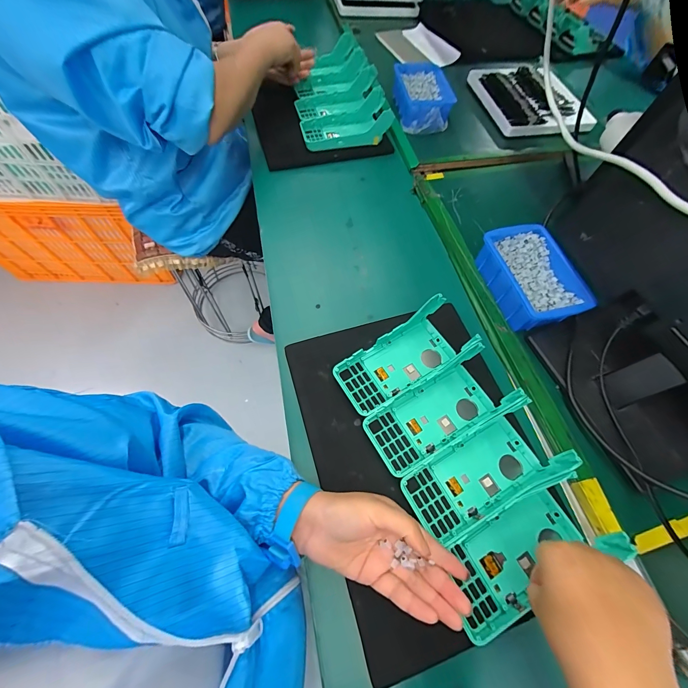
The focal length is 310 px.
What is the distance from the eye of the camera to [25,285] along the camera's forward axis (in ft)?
4.13

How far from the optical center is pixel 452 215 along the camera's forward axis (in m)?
0.53

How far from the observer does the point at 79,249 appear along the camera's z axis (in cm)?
113.0

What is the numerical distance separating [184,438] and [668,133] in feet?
1.94

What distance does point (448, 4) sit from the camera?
0.89 metres

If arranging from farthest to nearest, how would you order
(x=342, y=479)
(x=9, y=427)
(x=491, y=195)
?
1. (x=491, y=195)
2. (x=342, y=479)
3. (x=9, y=427)

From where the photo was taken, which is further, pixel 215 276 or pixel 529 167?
pixel 215 276

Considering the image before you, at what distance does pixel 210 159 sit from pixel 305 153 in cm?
18.1

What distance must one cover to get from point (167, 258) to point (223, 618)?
76.1 cm

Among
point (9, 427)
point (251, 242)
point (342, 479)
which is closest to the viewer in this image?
point (9, 427)

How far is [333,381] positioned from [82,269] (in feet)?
4.45

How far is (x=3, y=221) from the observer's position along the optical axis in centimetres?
103.0

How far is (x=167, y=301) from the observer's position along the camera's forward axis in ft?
4.37

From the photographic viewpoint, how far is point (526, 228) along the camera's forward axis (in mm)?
453

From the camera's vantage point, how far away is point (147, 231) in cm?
68.9

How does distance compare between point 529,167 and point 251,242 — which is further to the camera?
point 251,242

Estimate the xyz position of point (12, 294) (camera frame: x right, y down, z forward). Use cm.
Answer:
(-134.2, -20.1, 126.3)

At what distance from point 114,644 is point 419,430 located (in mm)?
299

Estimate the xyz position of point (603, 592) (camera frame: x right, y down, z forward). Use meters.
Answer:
(0.175, 0.168, 0.210)

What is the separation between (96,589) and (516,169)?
78.9 centimetres

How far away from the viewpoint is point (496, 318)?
440mm

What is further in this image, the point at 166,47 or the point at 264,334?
the point at 264,334

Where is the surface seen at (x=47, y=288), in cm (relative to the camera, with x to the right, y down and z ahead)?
(-121.3, -22.8, 127.4)
